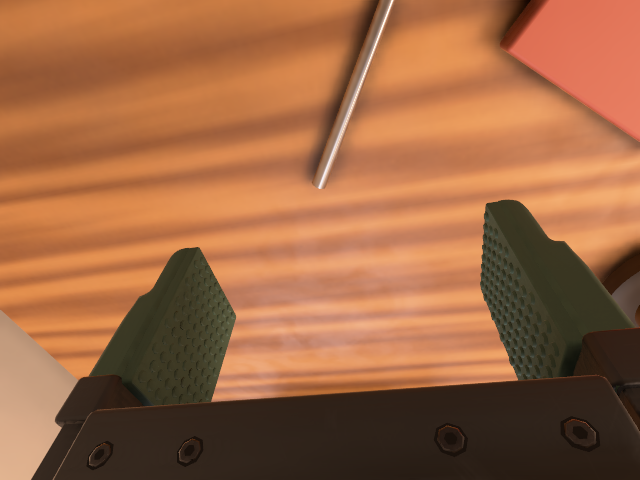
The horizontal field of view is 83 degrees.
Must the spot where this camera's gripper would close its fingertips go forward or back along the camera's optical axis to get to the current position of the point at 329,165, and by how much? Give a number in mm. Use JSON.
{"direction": "forward", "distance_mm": 55}

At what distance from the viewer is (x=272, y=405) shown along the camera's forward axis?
6.6cm

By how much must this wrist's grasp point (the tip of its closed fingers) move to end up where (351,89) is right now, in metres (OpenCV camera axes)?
(0.006, -0.077, 0.032)

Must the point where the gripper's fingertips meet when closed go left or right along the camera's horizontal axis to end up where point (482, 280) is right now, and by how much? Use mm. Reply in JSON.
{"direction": "right", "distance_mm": 49}

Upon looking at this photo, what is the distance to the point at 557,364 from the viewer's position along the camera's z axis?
0.08 m

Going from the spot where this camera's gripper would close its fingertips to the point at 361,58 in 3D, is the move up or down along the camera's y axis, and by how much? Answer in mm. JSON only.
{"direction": "up", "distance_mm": 87}

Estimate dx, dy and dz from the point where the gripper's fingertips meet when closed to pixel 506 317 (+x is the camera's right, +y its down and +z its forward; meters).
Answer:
(0.046, 0.013, -0.024)

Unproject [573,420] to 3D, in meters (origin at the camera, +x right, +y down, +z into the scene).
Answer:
(0.037, 0.026, 0.053)

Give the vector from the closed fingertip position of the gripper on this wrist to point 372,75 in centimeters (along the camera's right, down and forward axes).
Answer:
(1.6, -8.5, 3.5)

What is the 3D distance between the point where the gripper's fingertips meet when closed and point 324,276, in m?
0.11

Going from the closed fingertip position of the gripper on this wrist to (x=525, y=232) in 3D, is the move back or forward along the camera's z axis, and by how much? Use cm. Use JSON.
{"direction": "back", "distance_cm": 3.5}

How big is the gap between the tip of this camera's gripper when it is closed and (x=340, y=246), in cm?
9.7

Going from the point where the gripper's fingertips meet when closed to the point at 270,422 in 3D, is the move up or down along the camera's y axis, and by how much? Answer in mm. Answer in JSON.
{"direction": "down", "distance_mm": 22}

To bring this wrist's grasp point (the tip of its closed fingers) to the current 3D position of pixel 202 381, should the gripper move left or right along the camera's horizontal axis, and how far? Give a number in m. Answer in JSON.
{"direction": "left", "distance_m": 0.046}

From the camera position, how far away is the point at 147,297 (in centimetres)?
11.0

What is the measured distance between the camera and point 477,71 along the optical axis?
16.3 centimetres

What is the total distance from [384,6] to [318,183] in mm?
83

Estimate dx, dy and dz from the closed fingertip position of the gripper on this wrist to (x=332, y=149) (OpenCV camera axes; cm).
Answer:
(-0.2, -5.5, 5.0)
